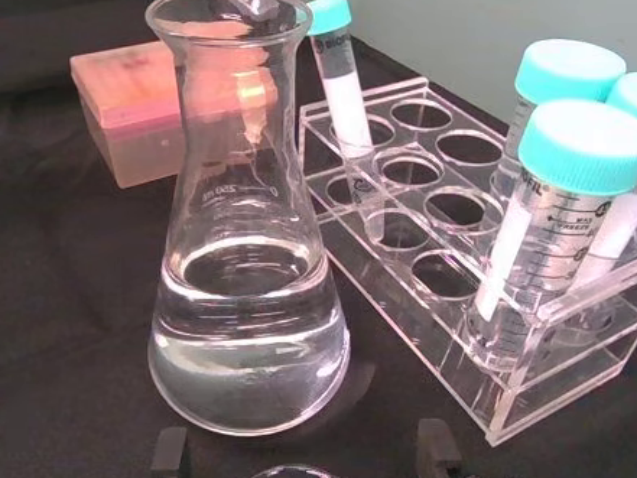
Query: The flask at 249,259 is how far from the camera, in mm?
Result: 182 mm.
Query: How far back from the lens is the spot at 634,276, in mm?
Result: 196 mm.
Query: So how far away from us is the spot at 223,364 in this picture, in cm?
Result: 19.7 cm.
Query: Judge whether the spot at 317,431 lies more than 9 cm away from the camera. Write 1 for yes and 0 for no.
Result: 1
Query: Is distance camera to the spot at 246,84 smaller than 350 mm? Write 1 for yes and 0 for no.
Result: 1
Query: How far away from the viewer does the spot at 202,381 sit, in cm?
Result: 20.1 cm.
